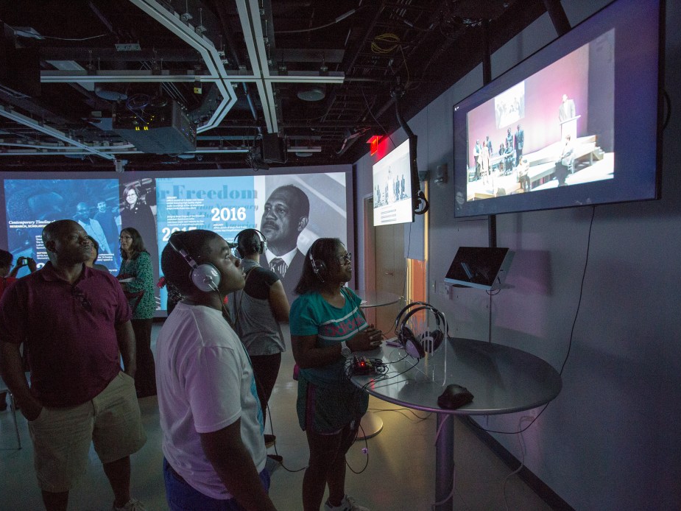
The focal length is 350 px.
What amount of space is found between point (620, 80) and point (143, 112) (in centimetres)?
368

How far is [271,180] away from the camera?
7300 millimetres

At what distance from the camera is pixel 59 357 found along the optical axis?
1.74 m

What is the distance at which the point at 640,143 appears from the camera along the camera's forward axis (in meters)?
1.40

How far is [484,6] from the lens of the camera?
80.5 inches

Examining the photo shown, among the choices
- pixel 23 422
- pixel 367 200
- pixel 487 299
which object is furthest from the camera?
pixel 367 200

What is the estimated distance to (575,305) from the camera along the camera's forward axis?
203 centimetres

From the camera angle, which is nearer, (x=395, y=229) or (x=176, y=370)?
(x=176, y=370)

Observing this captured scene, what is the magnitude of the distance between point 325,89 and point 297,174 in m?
3.32

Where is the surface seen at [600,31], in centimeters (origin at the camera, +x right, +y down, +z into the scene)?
(110, -95, 153)

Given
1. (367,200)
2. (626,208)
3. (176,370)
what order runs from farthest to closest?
(367,200)
(626,208)
(176,370)

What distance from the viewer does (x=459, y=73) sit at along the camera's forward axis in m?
3.14

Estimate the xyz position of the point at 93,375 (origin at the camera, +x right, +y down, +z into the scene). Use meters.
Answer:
(-1.30, 0.63, 1.82)

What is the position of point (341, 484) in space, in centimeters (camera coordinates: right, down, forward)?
(0, 130, 201)

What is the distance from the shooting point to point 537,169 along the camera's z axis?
1.97 meters

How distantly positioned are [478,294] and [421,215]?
4.30 feet

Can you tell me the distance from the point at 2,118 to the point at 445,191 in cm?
575

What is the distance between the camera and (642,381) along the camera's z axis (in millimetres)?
1676

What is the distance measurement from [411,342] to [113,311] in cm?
168

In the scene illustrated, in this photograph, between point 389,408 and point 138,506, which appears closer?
point 138,506

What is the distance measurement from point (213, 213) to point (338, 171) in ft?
8.82

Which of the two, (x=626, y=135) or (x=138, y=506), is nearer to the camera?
(x=626, y=135)

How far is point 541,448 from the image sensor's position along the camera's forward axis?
231 cm
